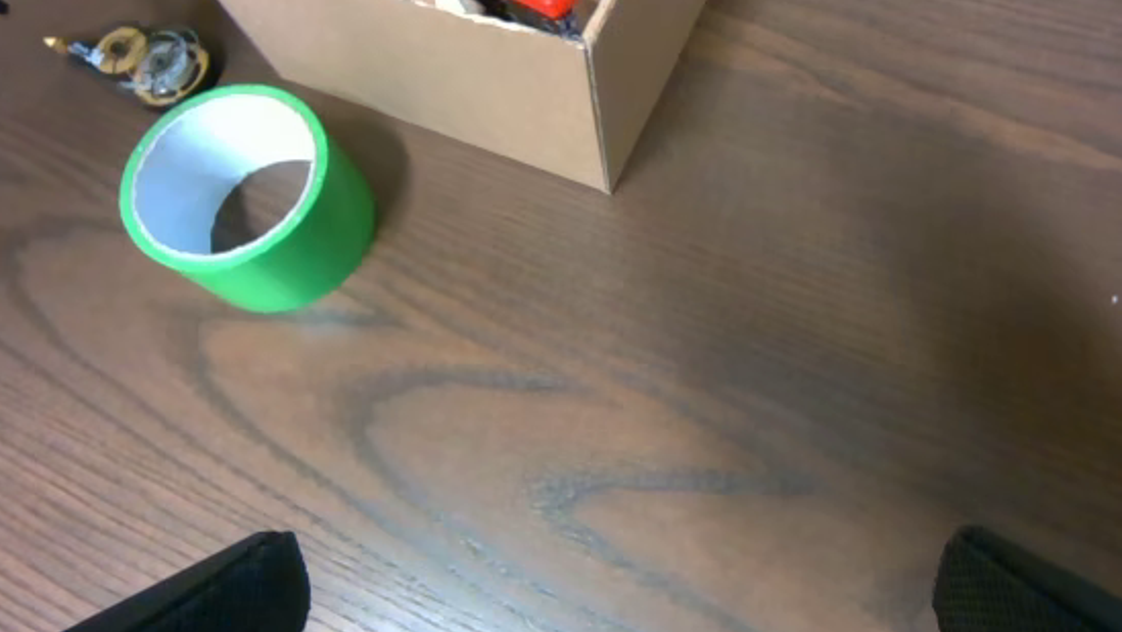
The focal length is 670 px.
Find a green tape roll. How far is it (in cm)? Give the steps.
Location: (244, 127)
Edges: (203, 284), (304, 104)
Span in pixels = sqrt((304 - 203)**2 + (284 - 104)**2) = 206 px
Actual span ~ 8.6 cm
Distance from the camera = focal length * actual span / span in pixels = 670 * 8.6 / 206 = 28.0 cm
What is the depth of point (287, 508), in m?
0.278
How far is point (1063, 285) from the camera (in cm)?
28.8
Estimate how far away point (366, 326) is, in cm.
30.1
